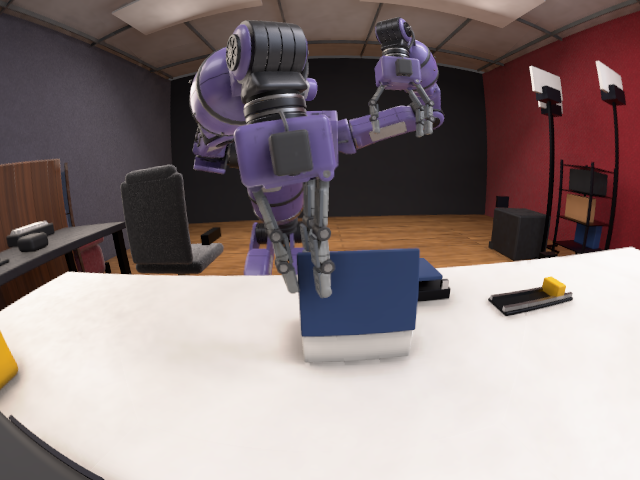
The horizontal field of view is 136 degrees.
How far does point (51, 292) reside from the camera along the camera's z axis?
0.51 meters

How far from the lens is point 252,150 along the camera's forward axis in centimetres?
22.0

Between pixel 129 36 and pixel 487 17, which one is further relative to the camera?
pixel 129 36

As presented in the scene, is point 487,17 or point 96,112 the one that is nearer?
point 487,17

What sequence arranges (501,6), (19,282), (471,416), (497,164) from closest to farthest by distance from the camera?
(471,416), (19,282), (501,6), (497,164)

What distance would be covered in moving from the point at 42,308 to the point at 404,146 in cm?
559.8

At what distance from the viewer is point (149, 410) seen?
0.779 ft

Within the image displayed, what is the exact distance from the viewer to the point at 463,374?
29.2cm

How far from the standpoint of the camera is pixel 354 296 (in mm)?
319

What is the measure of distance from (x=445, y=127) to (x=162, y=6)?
5.38 meters

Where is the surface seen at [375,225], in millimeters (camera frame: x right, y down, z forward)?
(957, -250, 4571)

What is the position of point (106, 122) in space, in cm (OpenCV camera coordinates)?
(-324.7, -178.7, 291.0)

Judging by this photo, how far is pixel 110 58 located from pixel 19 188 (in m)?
2.94

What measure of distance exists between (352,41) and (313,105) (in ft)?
4.96

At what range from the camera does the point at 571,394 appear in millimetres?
197

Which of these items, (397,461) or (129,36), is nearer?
(397,461)

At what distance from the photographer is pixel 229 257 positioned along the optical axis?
3179 mm

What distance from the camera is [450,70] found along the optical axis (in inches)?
178.20

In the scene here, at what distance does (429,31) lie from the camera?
3.09 metres

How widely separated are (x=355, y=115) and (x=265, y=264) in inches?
182.98

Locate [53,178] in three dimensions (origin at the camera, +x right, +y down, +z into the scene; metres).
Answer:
(-2.460, -0.568, 1.565)

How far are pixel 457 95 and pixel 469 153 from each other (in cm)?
130.3

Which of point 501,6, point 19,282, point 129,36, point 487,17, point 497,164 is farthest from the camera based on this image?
point 497,164
